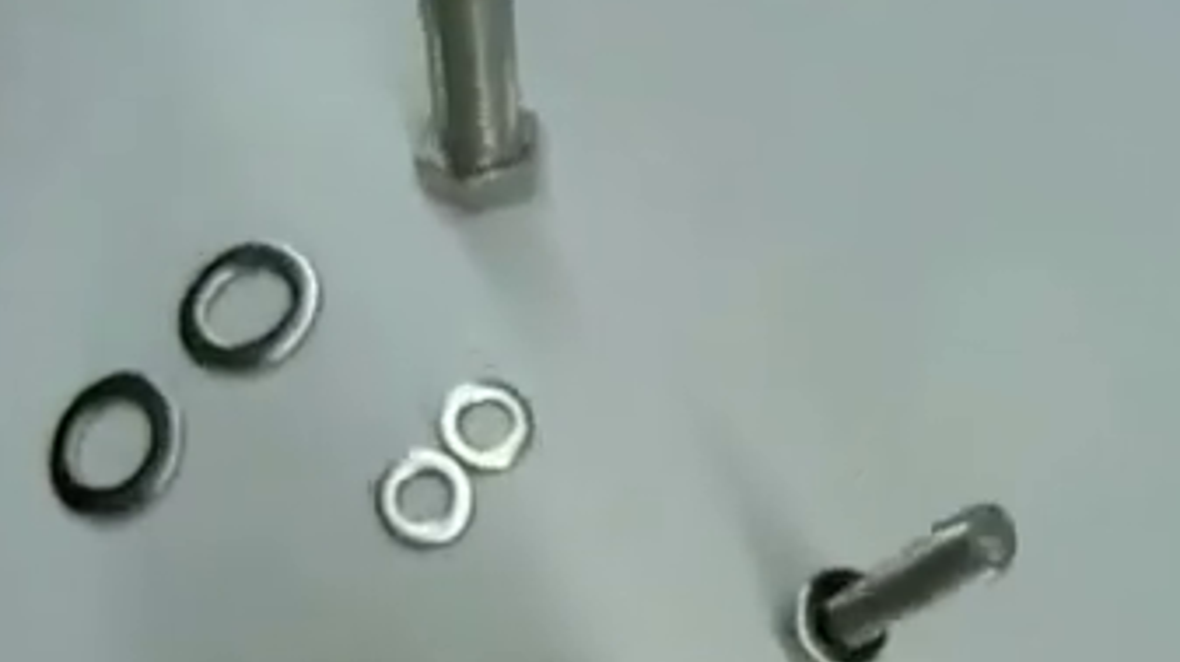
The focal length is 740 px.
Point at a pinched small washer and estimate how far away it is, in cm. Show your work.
Location: (477, 397)
Opposite edges: (439, 427), (530, 427)
Size in pixels = 530 - 439 = 91 px
Actual size ≈ 1.9 cm
Distance from the camera = focal length · actual size / size in pixels = 740 · 1.9 / 91 = 15.5 cm
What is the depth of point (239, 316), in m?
0.166
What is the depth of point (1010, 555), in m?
0.079
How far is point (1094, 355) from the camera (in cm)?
15.7
